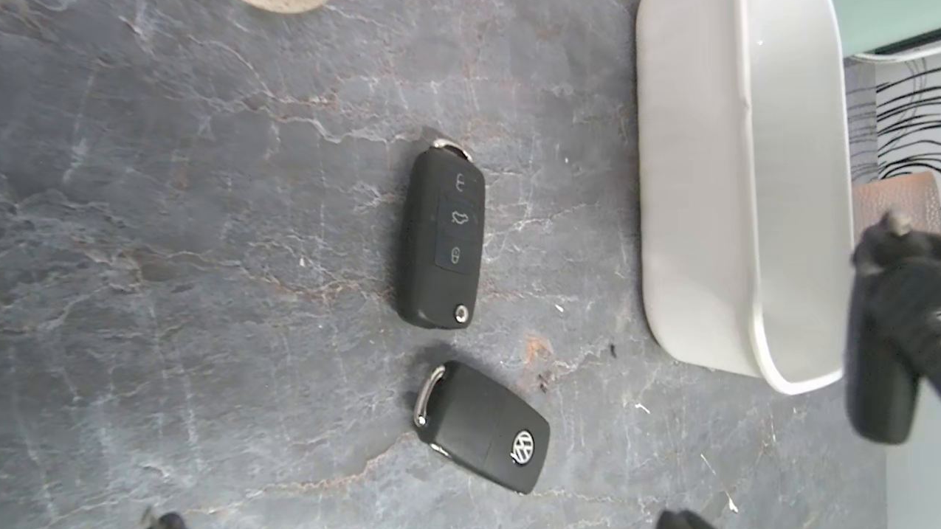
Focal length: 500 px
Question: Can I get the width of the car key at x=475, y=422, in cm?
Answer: Just about 3.2 cm.

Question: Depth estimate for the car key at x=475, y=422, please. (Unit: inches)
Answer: Estimated at 7.4 in.

